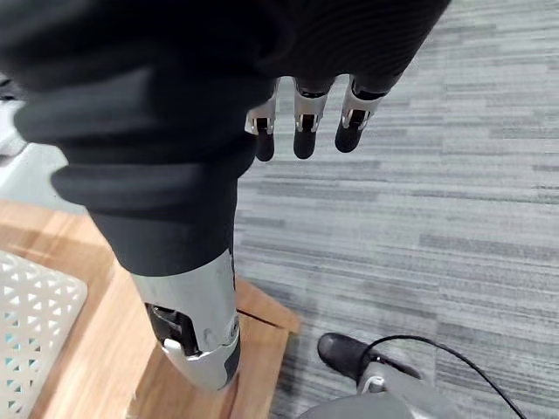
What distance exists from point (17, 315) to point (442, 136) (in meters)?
0.875

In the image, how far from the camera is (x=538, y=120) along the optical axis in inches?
26.24

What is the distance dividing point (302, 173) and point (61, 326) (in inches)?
26.14

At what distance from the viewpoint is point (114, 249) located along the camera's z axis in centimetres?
6.6

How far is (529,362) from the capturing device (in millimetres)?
472

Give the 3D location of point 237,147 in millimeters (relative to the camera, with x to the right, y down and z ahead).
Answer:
(-8, -17, 62)

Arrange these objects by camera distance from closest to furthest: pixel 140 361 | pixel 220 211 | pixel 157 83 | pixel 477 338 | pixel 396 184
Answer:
1. pixel 157 83
2. pixel 220 211
3. pixel 140 361
4. pixel 477 338
5. pixel 396 184

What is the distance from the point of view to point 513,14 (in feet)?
2.803

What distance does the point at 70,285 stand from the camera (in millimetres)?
206

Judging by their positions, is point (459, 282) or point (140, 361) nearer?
point (140, 361)

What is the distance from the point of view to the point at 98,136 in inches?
1.90

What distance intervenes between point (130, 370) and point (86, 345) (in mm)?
45

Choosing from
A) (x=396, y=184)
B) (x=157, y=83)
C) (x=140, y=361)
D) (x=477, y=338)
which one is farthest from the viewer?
(x=396, y=184)

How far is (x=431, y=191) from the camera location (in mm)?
654

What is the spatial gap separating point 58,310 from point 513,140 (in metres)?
0.933

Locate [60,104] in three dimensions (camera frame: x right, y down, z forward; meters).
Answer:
(-0.037, -0.020, 0.046)

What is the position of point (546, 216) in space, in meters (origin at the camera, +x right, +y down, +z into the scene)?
(0.596, -0.006, 0.567)

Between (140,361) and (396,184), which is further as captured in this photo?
(396,184)

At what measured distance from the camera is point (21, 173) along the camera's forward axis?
1.846 feet

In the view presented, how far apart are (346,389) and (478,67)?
0.961m

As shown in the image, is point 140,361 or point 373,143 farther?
point 373,143

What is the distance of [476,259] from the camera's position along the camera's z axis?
1.858 feet

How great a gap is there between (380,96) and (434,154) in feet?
2.345
